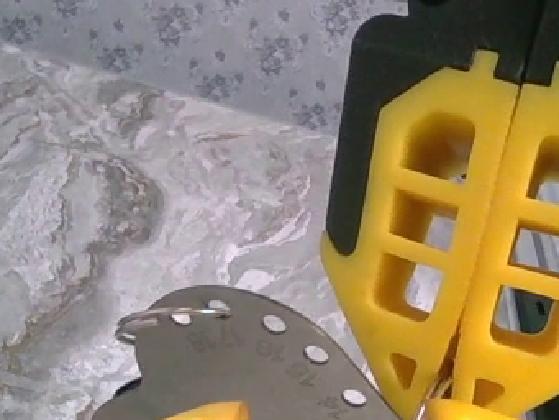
Q1. Range to the flat silver-grey key seen at (269, 376)?
A1. From the viewpoint of this photo, the flat silver-grey key seen at (269, 376) is 0.113 metres away.

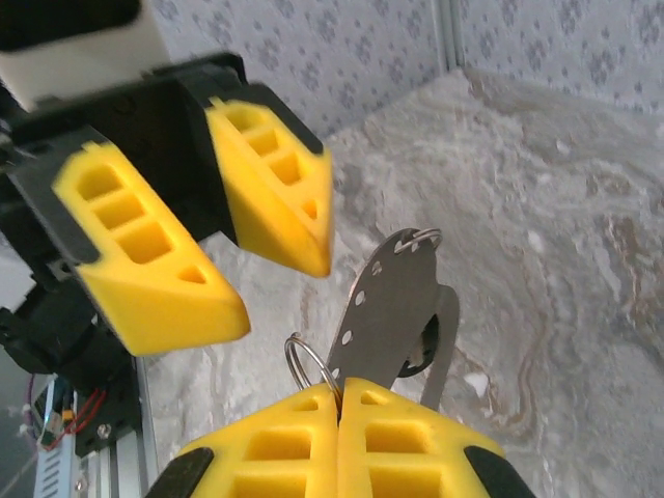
Q2. Range to the keys seen at (392, 296)?
A2. From the viewpoint of this photo, the keys seen at (392, 296) is 0.126 metres away.

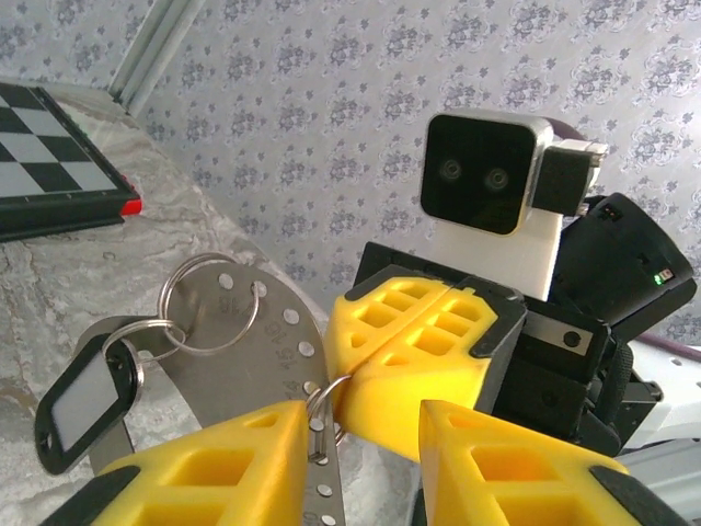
Q3. Range to the spot at pixel (208, 128)?
A3. From the viewpoint of this photo, the spot at pixel (208, 128) is 0.728 metres away.

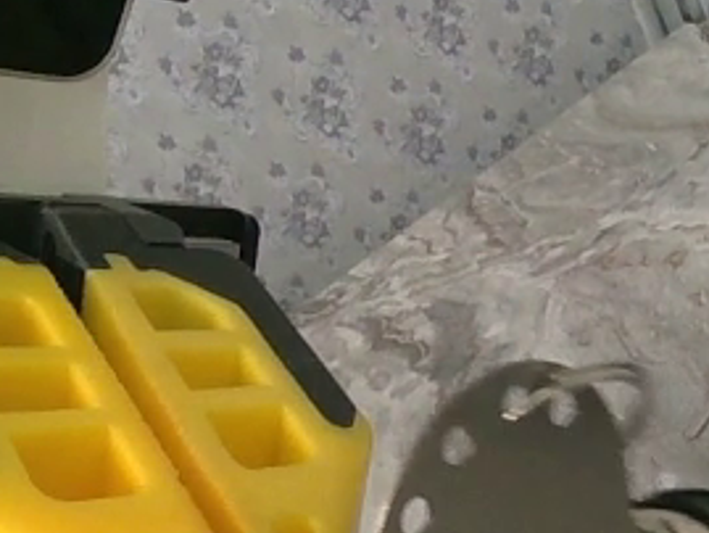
Q4. Range to the spot at pixel (227, 370)?
A4. From the viewpoint of this photo, the spot at pixel (227, 370) is 0.126 metres away.

